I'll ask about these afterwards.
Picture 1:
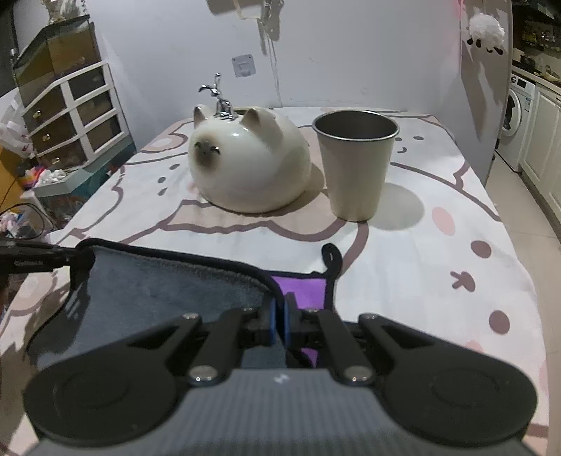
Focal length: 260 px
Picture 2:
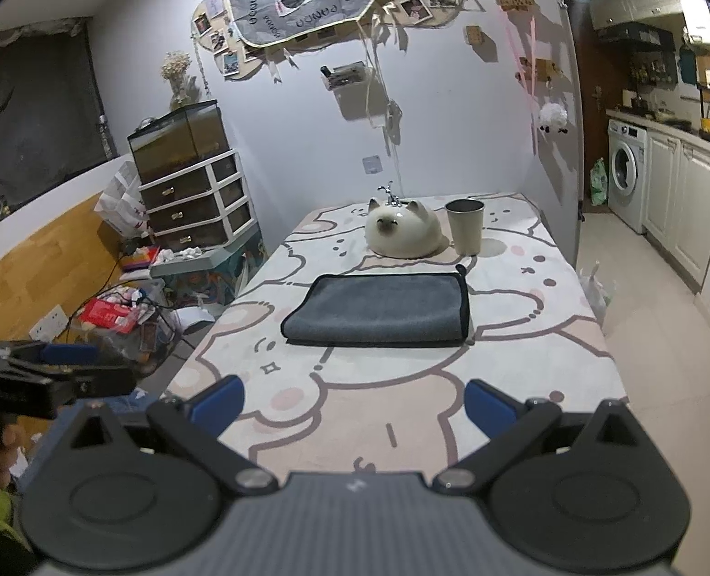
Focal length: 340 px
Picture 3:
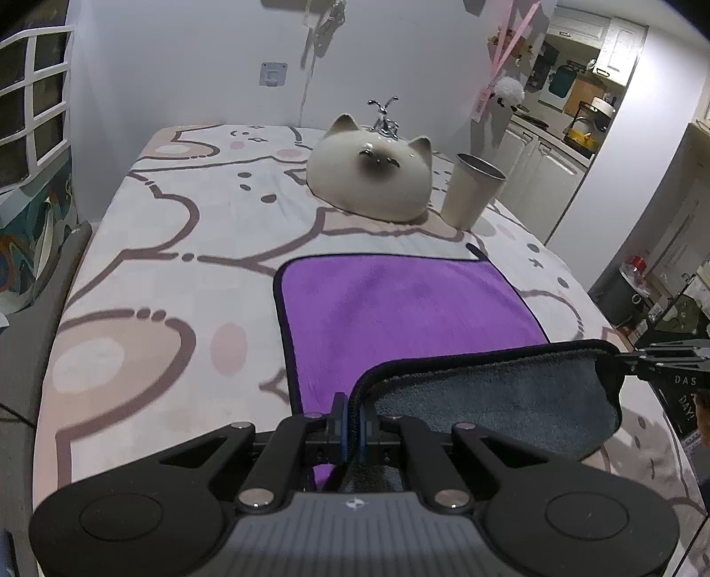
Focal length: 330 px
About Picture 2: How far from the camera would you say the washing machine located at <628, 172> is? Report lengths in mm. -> 1872
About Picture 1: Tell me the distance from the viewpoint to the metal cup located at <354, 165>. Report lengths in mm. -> 222
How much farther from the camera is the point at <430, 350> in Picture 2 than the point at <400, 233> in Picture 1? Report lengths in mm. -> 223
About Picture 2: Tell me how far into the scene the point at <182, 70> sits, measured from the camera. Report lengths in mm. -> 881
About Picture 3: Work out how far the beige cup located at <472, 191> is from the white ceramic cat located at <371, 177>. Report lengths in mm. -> 155
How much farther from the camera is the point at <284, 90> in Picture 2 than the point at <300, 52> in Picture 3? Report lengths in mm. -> 440
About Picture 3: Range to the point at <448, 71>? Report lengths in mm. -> 613
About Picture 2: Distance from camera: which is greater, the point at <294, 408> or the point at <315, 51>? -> point at <315, 51>
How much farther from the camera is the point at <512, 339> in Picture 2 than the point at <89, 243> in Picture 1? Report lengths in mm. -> 220
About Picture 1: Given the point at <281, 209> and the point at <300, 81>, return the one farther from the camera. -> point at <300, 81>
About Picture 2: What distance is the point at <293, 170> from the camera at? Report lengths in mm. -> 1118
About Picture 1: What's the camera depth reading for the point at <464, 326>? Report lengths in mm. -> 171
